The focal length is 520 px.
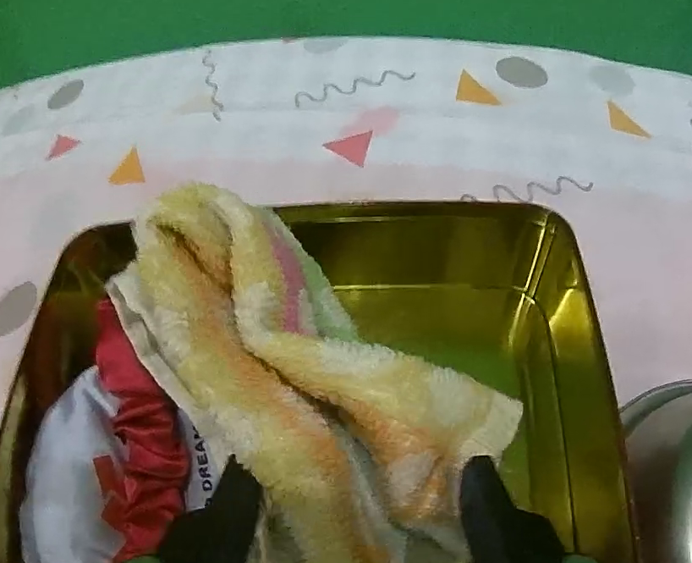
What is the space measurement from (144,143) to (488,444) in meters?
0.248

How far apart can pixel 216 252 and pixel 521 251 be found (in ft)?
0.334

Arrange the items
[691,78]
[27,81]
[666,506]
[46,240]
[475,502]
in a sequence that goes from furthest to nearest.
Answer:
1. [27,81]
2. [691,78]
3. [46,240]
4. [666,506]
5. [475,502]

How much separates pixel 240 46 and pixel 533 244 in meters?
0.260

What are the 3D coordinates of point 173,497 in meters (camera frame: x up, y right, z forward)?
(-0.064, -0.052, 0.141)

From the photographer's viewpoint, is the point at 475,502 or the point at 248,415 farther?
the point at 248,415

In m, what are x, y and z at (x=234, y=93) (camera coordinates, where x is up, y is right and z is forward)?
(0.114, -0.067, 0.295)

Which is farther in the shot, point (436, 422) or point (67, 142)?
point (67, 142)

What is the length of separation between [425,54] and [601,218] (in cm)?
15.6

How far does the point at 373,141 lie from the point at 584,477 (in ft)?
0.612

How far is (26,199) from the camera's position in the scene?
10.45 inches

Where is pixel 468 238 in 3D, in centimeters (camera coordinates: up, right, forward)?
(1.5, 4.1, 17.1)

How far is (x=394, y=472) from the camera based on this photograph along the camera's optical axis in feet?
0.379

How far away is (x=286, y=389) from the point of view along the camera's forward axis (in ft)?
0.390

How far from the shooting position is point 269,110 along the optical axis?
0.922 ft

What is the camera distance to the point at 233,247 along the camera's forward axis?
128 millimetres

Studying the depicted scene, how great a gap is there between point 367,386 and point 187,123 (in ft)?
0.746

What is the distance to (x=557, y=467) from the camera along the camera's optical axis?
0.479 ft

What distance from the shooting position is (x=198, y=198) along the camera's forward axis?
131mm

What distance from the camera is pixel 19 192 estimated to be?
270 millimetres

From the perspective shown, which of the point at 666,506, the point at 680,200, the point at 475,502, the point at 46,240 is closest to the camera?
the point at 475,502

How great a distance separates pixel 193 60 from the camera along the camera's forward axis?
0.327 m

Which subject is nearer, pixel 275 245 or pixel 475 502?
pixel 475 502
